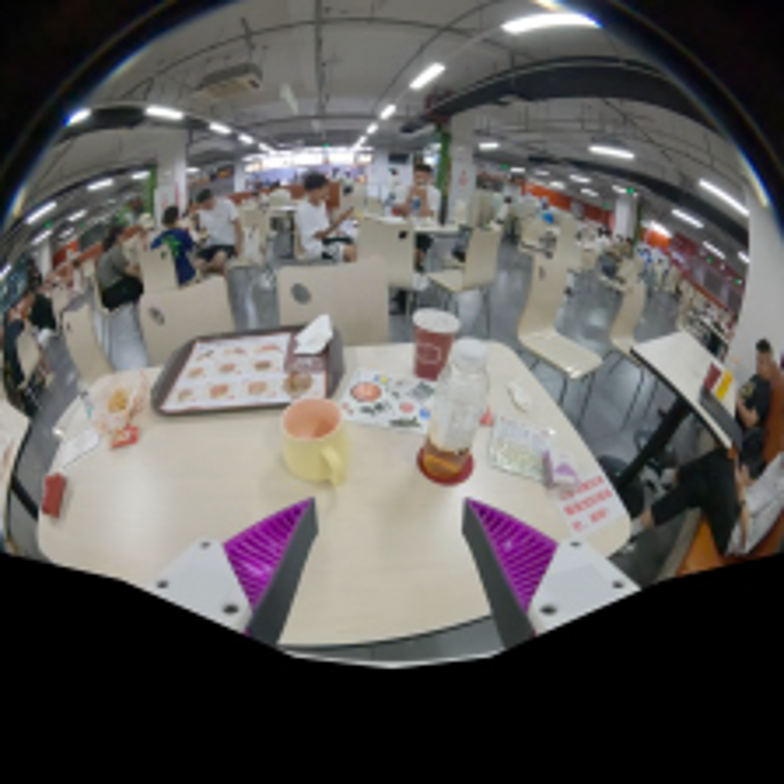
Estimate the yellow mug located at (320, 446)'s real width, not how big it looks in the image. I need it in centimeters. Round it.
8 centimeters.
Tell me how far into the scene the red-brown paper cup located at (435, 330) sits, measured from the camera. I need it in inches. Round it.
21 inches.
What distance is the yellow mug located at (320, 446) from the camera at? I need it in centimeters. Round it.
37 centimeters.
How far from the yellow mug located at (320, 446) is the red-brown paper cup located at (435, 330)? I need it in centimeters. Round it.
30 centimeters.
